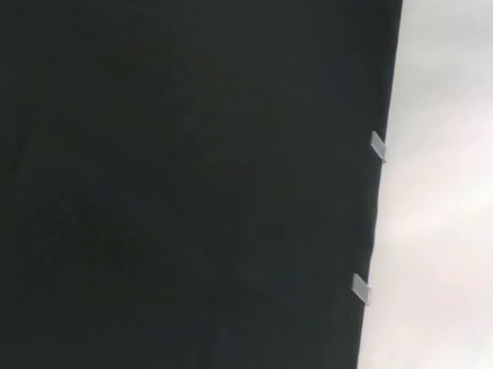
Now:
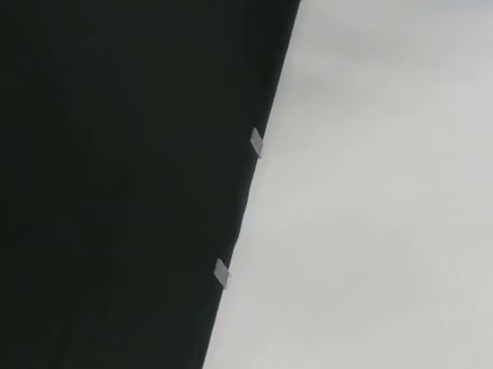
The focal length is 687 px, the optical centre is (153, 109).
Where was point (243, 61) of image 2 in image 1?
[349, 64]
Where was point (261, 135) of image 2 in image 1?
[382, 139]
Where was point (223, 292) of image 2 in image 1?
[366, 309]
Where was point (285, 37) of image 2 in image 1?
[393, 34]
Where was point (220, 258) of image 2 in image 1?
[357, 273]
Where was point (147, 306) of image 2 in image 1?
[284, 328]
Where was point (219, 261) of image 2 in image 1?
[356, 276]
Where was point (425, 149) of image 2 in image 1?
out of view
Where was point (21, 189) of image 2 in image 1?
[135, 215]
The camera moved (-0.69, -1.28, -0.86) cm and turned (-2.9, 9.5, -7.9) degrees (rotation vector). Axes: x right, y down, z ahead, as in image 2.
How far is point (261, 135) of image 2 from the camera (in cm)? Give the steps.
In image 1: (382, 139)
Lens distortion: small
Corrected for the turn = (382, 139) rotated by (2.9, -9.5, 7.9) degrees = (257, 126)
Disparity in y = 126 − 135 = -9 px, too small to triangulate
Estimated depth ≈ 87.0 cm
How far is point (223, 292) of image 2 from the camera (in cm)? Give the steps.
In image 1: (366, 309)
Lens distortion: small
Corrected for the turn = (366, 309) rotated by (2.9, -9.5, 7.9) degrees = (219, 284)
Disparity in y = 284 − 292 = -8 px, too small to triangulate
Estimated depth ≈ 80.5 cm
